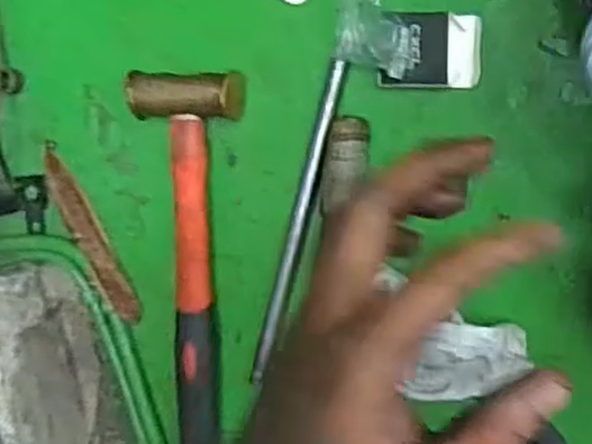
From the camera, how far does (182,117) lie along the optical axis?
52.0cm

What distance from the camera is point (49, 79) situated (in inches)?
22.77

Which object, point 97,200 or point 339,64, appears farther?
point 97,200

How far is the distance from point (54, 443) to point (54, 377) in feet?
0.145

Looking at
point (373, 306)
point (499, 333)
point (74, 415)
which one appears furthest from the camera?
point (74, 415)

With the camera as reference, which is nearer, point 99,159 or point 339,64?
point 339,64

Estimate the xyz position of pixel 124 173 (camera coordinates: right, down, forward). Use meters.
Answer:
(-0.117, -0.035, 0.579)

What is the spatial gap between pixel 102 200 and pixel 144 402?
0.492ft

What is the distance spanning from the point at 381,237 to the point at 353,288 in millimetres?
21

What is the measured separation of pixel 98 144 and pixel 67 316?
0.409 feet

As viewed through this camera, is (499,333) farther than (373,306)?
Yes

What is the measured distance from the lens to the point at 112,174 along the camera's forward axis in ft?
1.899

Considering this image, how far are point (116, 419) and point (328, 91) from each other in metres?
0.292

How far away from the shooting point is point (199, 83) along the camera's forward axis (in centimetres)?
51.6

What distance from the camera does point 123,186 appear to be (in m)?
0.578

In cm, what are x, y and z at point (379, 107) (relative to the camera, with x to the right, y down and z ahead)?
(5.6, -7.5, 48.6)

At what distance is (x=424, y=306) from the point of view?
0.239m

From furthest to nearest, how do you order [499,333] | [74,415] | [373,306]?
[74,415], [499,333], [373,306]

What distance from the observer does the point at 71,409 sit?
561mm

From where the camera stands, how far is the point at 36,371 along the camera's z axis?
54.6cm

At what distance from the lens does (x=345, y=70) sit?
497 millimetres

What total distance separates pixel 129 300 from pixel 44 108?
0.149 m

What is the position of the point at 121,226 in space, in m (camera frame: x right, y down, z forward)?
(-0.119, 0.003, 0.578)
